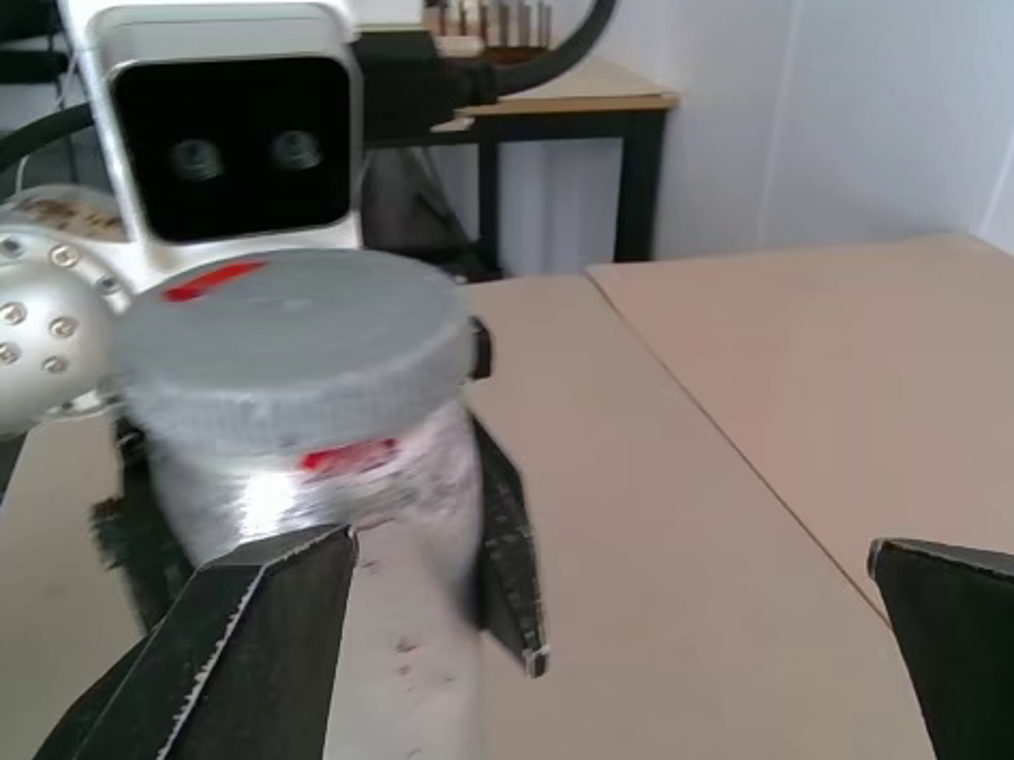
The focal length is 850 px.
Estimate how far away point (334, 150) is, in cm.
16.1
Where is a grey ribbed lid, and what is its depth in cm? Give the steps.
Position in the image: (317, 345)
Edge pixels: (114, 376), (470, 325)
Size in the image = sqrt((470 - 114)^2 + (376 - 325)^2) = 360 px
True size: about 4.8 cm
Distance from the camera = focal length * true size / size in the image = 850 * 4.8 / 360 = 11.3 cm
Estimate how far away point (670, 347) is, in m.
0.59
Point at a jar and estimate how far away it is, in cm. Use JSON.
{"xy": [289, 382], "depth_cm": 10.6}
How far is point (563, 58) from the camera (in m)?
0.18
